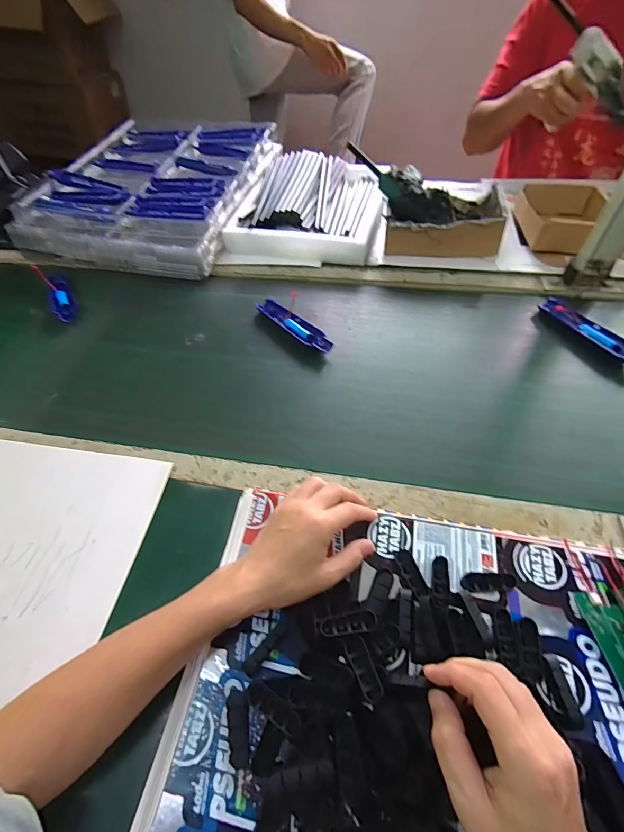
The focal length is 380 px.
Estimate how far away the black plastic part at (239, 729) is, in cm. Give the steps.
Opposite edges: (236, 688), (237, 770)
True span ≈ 6.6 cm
Apparent span = sqrt((237 - 236)^2 + (770 - 688)^2) = 82 px
Depth = focal length * true span / apparent span = 380 * 6.6 / 82 = 30.6 cm
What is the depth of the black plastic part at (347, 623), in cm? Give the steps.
Opposite edges: (319, 631), (376, 618)
True span ≈ 5.0 cm
Apparent span = sqrt((376 - 319)^2 + (631 - 618)^2) = 58 px
Depth = focal length * true span / apparent span = 380 * 5.0 / 58 = 32.8 cm
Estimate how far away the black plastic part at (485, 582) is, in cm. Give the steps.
Opposite edges: (459, 582), (516, 584)
True span ≈ 5.4 cm
Apparent span = sqrt((516 - 459)^2 + (584 - 582)^2) = 57 px
Depth = focal length * true span / apparent span = 380 * 5.4 / 57 = 36.0 cm
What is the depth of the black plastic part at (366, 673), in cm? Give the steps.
Opposite edges: (349, 637), (379, 701)
True span ≈ 5.5 cm
Apparent span = sqrt((379 - 349)^2 + (701 - 637)^2) = 71 px
Depth = focal length * true span / apparent span = 380 * 5.5 / 71 = 29.4 cm
